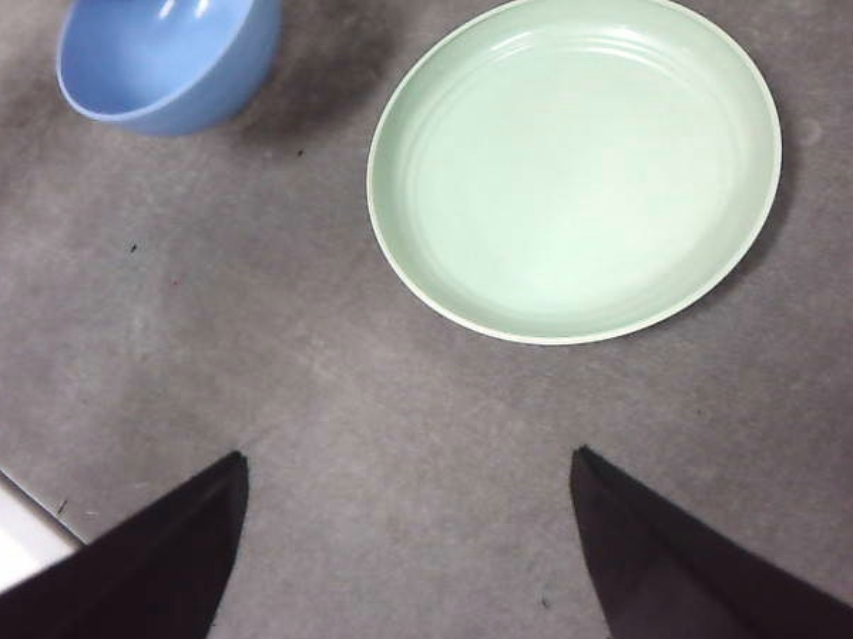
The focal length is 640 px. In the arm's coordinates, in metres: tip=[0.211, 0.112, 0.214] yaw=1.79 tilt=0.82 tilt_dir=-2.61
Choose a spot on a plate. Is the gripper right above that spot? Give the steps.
Plate: pixel (576, 161)
Going straight down, the gripper lands at: (537, 540)
Offset right in the image ≈ 0.034 m
Offset up in the image ≈ 0.190 m
Image right, in the arm's axes = (cos(yaw), sin(yaw)) = (cos(1.79), sin(1.79)) = (-0.217, 0.976)
Image up, in the arm's axes = (-sin(yaw), cos(yaw)) = (-0.976, -0.217)
Move = offset right * image right + offset up * image up = 0.034 * (-0.217, 0.976) + 0.190 * (-0.976, -0.217) = (-0.193, -0.008) m
Target = tip + move = (0.211, 0.112) + (-0.193, -0.008) = (0.018, 0.104) m
Distance to move = sqrt((-0.193)^2 + (-0.008)^2) = 0.193 m
Lined up (within 0.02 m)? 0.193 >= 0.02, so no
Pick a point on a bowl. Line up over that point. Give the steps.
Bowl: pixel (171, 47)
Going straight down, the gripper lands at: (537, 540)
Offset right in the image ≈ -0.216 m
Offset up in the image ≈ 0.310 m
Image right, in the arm's axes = (cos(yaw), sin(yaw)) = (cos(1.79), sin(1.79)) = (-0.217, 0.976)
Image up, in the arm's axes = (-sin(yaw), cos(yaw)) = (-0.976, -0.217)
Move = offset right * image right + offset up * image up = -0.216 * (-0.217, 0.976) + 0.310 * (-0.976, -0.217) = (-0.256, -0.278) m
Target = tip + move = (0.211, 0.112) + (-0.256, -0.278) = (-0.045, -0.166) m
Distance to move = sqrt((-0.256)^2 + (-0.278)^2) = 0.378 m
Lined up before the move (within 0.02 m)? 0.378 >= 0.02, so no
